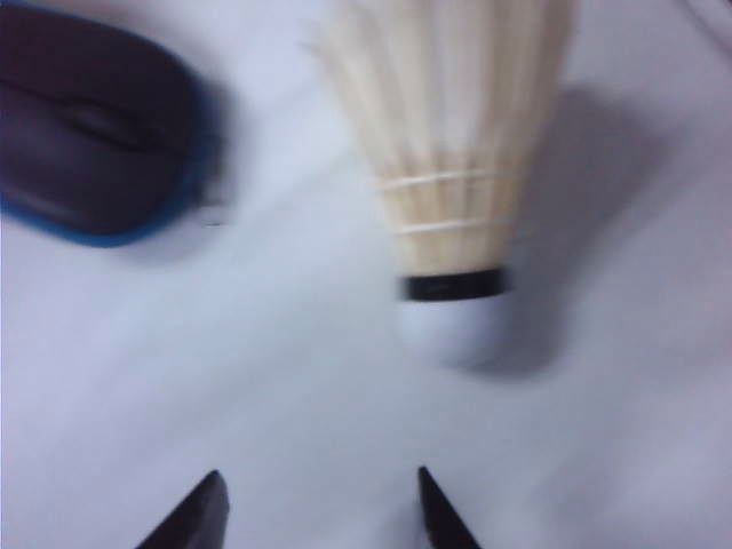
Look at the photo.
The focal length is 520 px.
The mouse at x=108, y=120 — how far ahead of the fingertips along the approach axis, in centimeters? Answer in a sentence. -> Depth-wise, along the approach, the mouse at x=108, y=120 lies in front of the fingers by 6.7 cm.
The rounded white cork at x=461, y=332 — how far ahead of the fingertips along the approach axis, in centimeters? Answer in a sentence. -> Depth-wise, along the approach, the rounded white cork at x=461, y=332 lies in front of the fingers by 3.5 cm.
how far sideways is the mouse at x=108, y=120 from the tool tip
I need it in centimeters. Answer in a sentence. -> To be in line with the mouse at x=108, y=120, the fingertips should slide 5.8 cm to the left.
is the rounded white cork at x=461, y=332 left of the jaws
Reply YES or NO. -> NO
